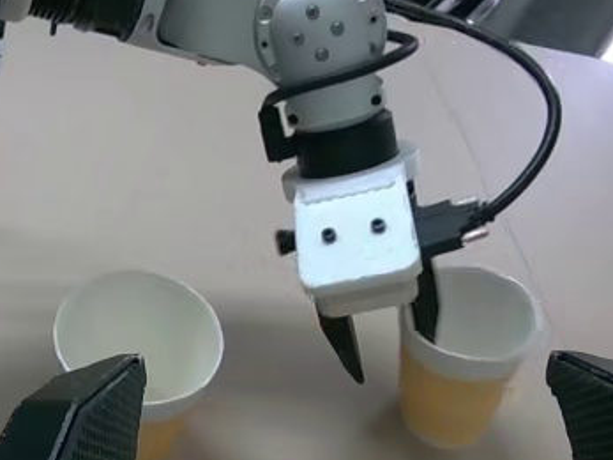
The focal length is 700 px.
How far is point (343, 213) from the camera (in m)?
0.28
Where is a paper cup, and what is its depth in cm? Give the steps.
Position in the image: (151, 315)
Edges: (98, 279), (187, 412)
Apparent size = sqrt((187 - 98)^2 + (412 - 279)^2) = 160 px
Physical size: about 7.2 cm
Distance from the camera = focal length * physical size / apparent size = 700 * 7.2 / 160 = 31.5 cm
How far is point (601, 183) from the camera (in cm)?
64.6
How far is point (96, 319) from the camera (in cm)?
32.4
